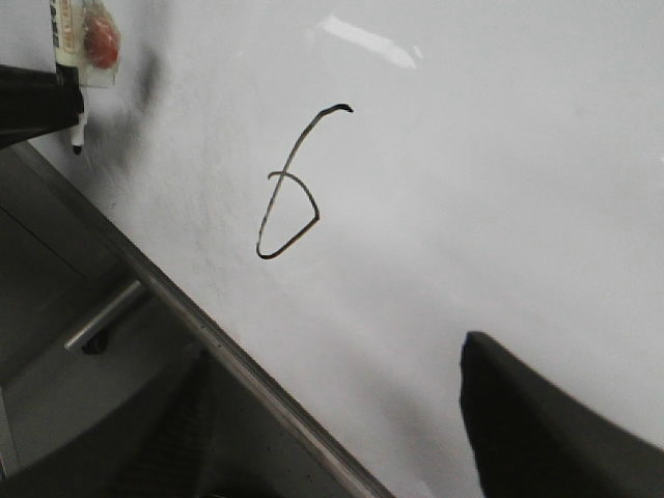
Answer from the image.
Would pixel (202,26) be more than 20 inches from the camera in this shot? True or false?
False.
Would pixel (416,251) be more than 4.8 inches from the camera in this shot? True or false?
True.
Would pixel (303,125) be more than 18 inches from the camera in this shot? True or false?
False.
